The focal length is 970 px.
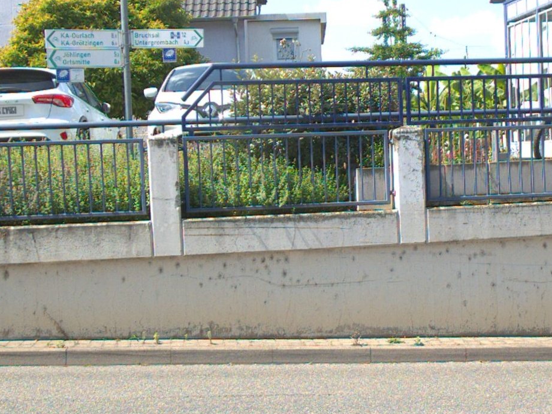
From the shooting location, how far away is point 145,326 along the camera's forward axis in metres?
10.0

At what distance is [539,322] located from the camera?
34.2 ft

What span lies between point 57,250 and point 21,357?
3.51 feet

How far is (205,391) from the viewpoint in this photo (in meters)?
8.14

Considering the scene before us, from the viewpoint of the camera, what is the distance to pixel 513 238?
10.3 m

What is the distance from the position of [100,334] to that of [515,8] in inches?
351

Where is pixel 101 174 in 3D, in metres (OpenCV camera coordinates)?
(-1.85, -0.33, 10.42)

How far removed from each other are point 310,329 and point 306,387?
1.79 metres

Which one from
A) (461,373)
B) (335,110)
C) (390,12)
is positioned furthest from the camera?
(390,12)

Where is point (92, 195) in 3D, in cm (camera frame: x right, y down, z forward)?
(-189, -12, 1016)

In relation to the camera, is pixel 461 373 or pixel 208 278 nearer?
pixel 461 373

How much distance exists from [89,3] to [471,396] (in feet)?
59.7

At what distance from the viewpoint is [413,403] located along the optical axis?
775cm

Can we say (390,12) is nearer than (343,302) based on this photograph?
No

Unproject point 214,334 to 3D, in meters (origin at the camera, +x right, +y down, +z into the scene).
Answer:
(-0.63, 1.24, 9.99)

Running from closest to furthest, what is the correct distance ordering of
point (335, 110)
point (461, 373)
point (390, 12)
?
point (461, 373), point (335, 110), point (390, 12)

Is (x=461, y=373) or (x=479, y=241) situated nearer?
(x=461, y=373)

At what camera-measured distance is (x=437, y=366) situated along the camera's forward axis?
953 centimetres

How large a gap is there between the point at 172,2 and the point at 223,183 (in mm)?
15791

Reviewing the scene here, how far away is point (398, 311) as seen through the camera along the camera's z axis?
10.3 m

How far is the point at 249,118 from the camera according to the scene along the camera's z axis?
34.0 feet

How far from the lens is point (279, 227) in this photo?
10024 millimetres

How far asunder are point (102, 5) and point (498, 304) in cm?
1635
